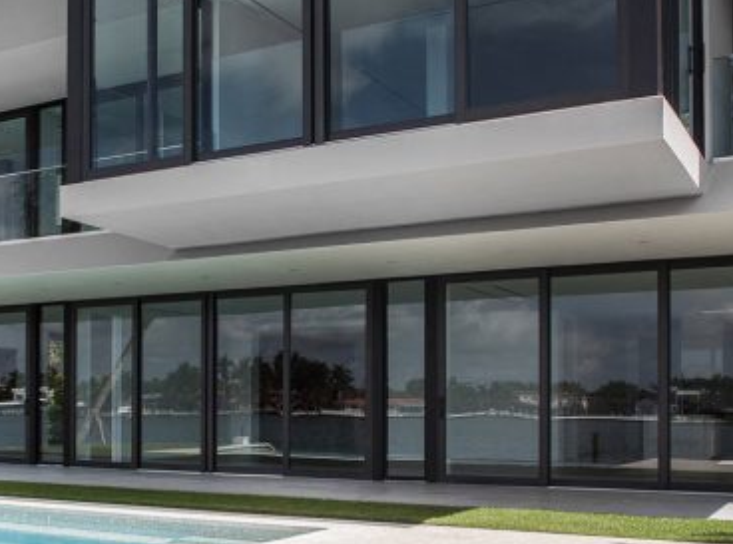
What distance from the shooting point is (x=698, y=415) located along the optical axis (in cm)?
1318

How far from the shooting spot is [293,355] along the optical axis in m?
15.5

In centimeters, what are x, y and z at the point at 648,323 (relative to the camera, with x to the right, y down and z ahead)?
(308, 55, 1342)

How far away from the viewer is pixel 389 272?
1448 centimetres

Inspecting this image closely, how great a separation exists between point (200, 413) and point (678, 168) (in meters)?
8.57

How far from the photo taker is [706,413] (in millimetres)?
13160

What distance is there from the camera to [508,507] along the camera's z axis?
11802 mm

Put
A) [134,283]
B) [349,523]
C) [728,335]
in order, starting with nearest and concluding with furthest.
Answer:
[349,523] < [728,335] < [134,283]

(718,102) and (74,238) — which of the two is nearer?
(718,102)

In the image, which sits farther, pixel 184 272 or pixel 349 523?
pixel 184 272

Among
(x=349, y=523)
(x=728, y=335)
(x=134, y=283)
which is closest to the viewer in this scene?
(x=349, y=523)

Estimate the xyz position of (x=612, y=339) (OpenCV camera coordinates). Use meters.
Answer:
(2.72, 0.73, 13.57)

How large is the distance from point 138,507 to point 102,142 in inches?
148

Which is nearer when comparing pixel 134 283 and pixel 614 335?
pixel 614 335

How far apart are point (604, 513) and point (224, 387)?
643 cm

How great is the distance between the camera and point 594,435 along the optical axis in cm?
1369

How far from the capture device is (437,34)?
10238 millimetres

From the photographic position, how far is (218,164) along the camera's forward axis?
11.3 meters

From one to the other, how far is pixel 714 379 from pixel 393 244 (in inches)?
147

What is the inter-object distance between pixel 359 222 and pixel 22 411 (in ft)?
28.6

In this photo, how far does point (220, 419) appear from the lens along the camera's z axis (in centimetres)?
1622

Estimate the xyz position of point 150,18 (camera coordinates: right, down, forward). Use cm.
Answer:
(-221, -259, 1180)

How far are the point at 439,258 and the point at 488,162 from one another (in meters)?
3.62
